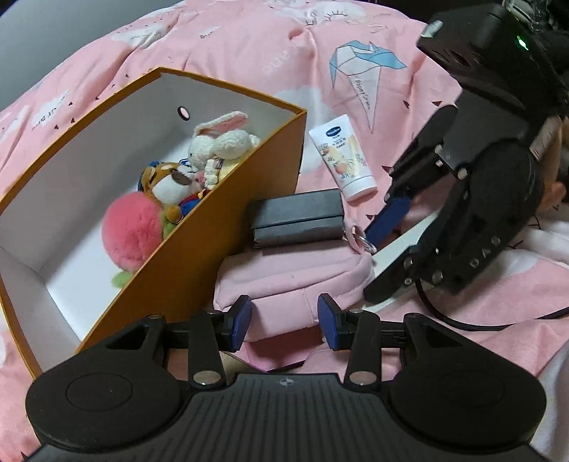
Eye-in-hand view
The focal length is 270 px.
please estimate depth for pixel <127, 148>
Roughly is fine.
30 cm, roughly.
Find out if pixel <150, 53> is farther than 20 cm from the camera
Yes
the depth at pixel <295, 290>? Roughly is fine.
Around 17 cm.
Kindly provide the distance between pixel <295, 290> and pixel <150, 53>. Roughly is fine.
Somewhere around 74 cm.
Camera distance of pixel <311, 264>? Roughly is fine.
Roughly 19 cm from the viewpoint.
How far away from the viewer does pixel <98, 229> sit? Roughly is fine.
27 cm.
